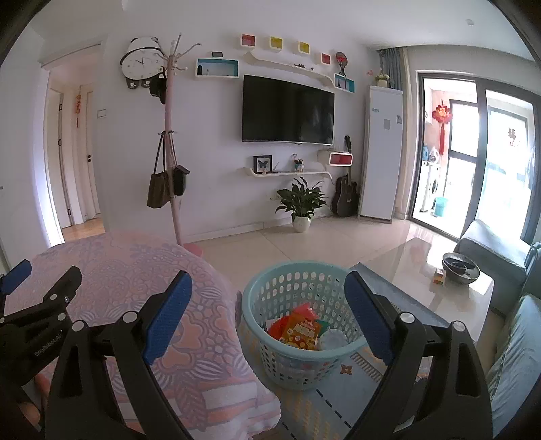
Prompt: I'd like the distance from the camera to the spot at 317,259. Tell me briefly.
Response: 1.69m.

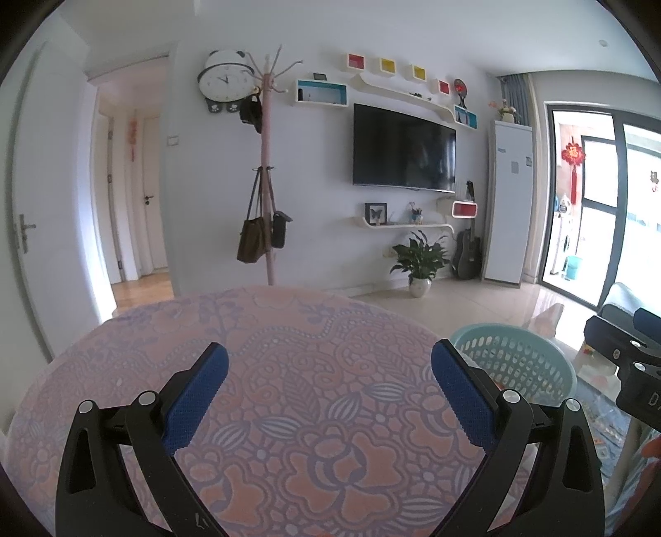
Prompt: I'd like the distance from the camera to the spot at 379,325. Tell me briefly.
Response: 0.32m.

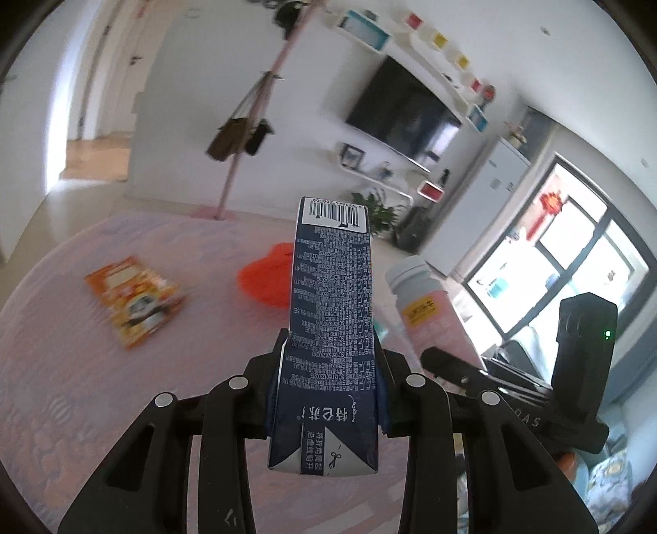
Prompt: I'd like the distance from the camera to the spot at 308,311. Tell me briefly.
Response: 0.10m.

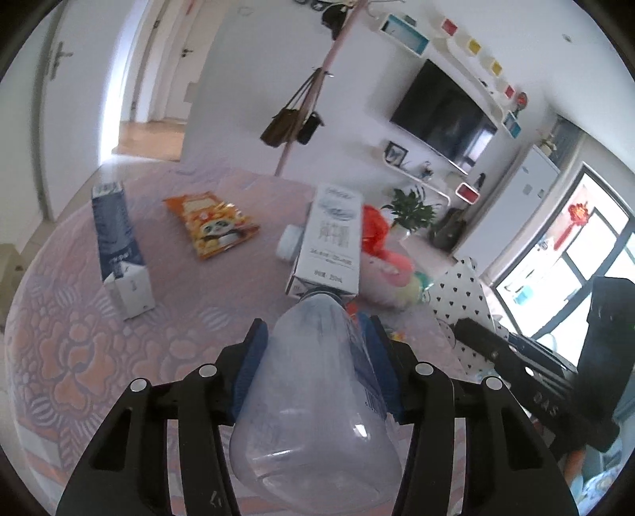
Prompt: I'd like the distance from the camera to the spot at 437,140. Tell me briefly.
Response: 1.69m.

